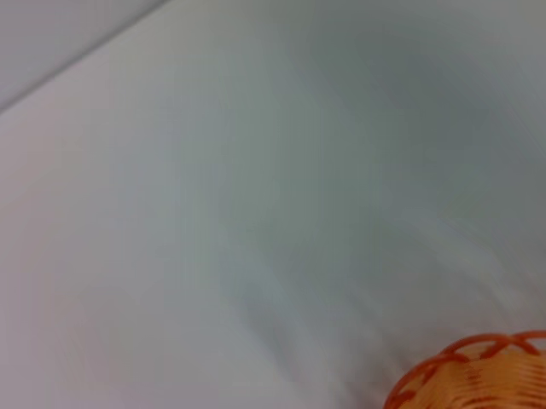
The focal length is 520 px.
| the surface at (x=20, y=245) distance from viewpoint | 26.3 cm |
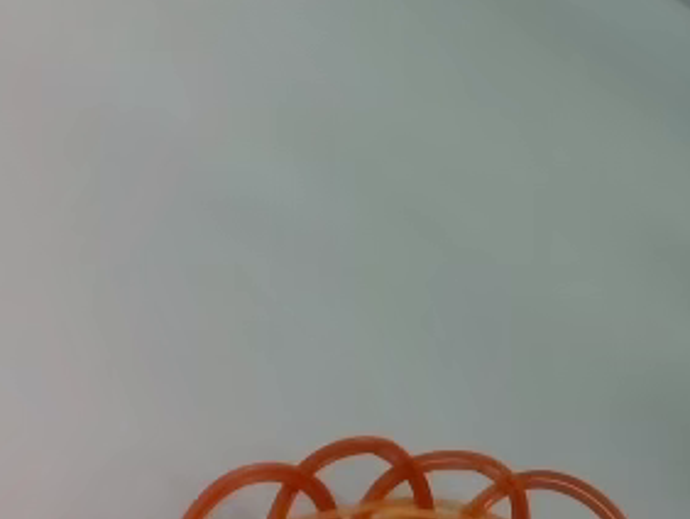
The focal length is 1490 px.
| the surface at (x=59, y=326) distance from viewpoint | 37.8 cm |
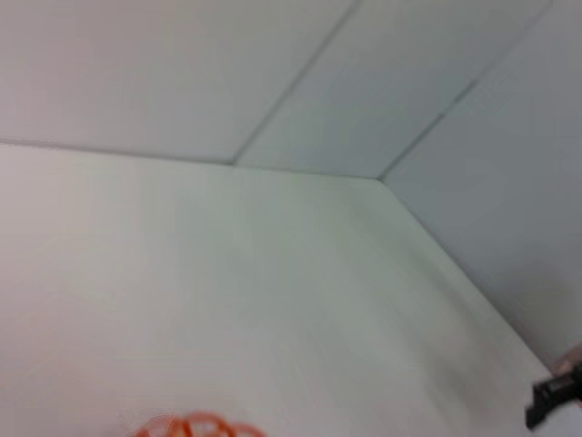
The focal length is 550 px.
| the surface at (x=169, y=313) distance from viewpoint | 39.0 cm |
